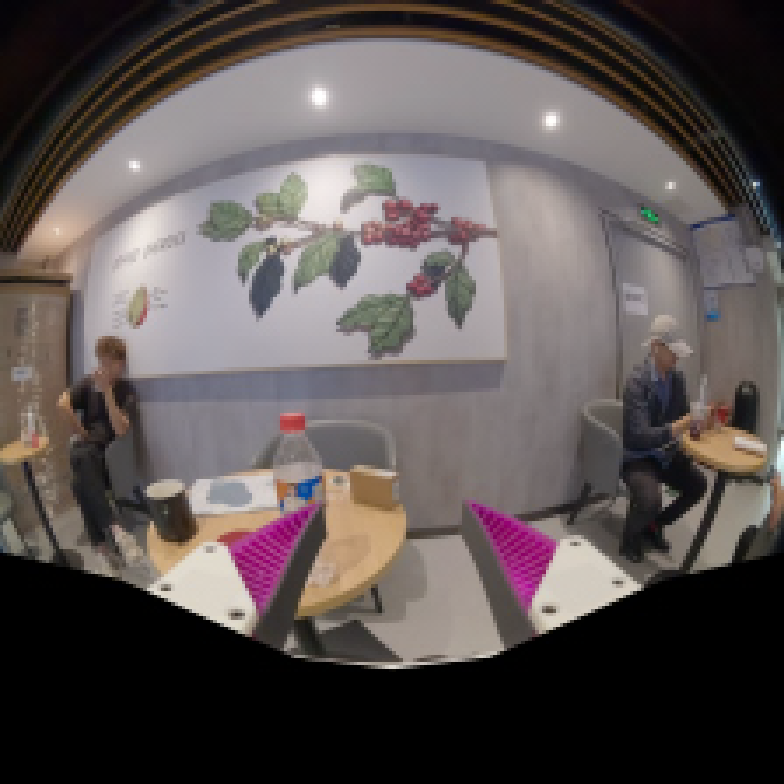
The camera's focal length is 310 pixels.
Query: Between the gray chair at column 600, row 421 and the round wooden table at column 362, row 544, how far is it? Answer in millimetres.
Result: About 1696 millimeters.
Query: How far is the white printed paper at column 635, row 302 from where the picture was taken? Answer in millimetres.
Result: 1623 millimeters.
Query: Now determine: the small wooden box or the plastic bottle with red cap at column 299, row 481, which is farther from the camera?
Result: That's the small wooden box.
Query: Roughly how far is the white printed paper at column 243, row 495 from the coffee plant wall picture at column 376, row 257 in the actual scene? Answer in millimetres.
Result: I'd say 1232 millimeters.
